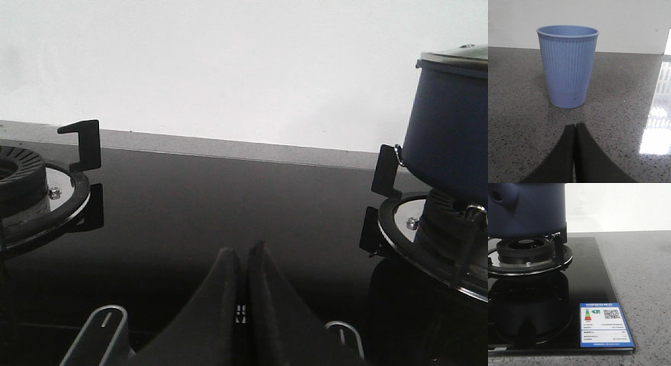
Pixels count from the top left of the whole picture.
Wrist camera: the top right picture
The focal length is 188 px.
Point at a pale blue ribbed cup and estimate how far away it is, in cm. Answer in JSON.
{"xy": [567, 66], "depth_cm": 23.3}
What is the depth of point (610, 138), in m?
0.22
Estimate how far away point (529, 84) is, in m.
0.34
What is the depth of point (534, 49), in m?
0.55
